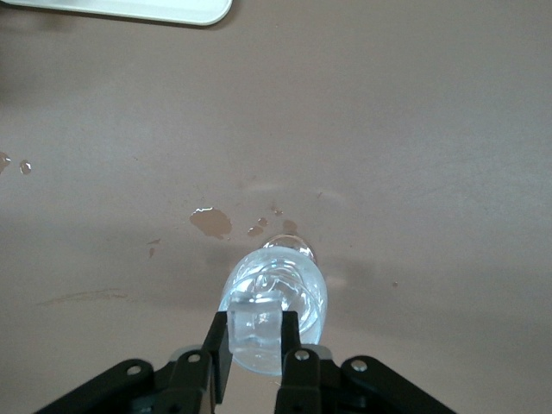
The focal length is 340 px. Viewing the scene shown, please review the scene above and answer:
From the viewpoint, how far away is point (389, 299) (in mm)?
386

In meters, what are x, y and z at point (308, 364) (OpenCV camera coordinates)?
(0.010, 0.052, 0.112)

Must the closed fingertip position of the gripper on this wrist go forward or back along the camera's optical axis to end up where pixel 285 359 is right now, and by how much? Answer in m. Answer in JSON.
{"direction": "back", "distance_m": 0.049}

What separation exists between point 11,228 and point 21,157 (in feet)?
0.303

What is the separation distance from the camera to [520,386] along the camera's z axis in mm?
376

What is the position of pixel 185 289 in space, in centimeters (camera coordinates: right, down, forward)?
(-11.3, 9.9, 40.6)

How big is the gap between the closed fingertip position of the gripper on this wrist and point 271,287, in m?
0.029

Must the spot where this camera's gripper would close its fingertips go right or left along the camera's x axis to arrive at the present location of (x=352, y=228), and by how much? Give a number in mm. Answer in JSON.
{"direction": "right", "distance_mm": 97}

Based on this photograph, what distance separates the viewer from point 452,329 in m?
0.381

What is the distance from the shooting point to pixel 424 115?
0.379 meters

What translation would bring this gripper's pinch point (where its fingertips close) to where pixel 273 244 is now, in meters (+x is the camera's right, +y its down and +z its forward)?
(0.006, -0.017, 0.231)

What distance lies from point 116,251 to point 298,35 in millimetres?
341

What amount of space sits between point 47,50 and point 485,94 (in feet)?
1.730

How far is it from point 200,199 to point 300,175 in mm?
123

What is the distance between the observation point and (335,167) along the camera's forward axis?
0.388 meters

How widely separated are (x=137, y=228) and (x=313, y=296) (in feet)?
0.953

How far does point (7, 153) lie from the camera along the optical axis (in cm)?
42.1

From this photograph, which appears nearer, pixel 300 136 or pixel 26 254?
pixel 300 136

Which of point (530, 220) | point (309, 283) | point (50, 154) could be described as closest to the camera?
point (309, 283)

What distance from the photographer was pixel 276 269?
0.195 m

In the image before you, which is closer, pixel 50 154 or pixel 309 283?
pixel 309 283

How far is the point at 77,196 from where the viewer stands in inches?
16.31

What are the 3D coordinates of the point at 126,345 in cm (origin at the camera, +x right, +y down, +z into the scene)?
(-18.9, 17.1, 41.3)

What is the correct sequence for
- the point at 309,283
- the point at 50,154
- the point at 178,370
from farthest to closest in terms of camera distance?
the point at 50,154 → the point at 309,283 → the point at 178,370

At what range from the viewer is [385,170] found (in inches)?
15.11

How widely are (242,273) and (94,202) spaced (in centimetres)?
30.6

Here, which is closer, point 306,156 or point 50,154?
point 306,156
